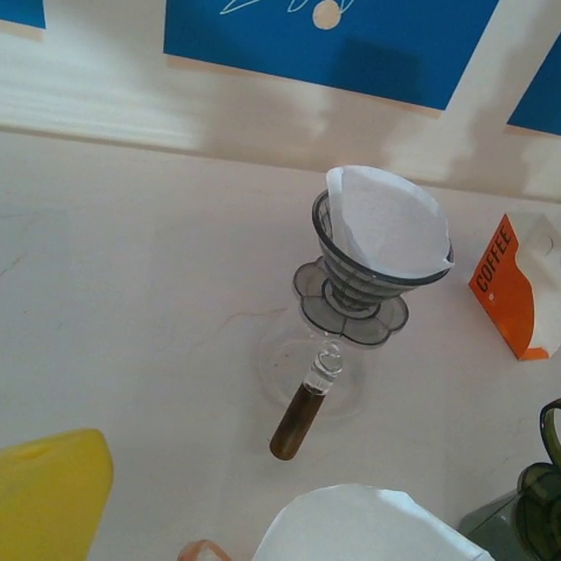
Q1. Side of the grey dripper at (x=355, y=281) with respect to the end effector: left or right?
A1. right

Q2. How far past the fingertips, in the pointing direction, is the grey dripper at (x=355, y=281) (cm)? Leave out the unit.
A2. 20.3

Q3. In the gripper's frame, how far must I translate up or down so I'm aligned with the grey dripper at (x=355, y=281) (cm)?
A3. 6.0 down

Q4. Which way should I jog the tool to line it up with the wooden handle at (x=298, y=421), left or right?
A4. left

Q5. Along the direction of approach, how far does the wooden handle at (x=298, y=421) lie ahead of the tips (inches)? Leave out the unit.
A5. 7.4

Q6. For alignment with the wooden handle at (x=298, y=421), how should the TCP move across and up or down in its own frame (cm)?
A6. 2.7 to the left, then 16.6 down

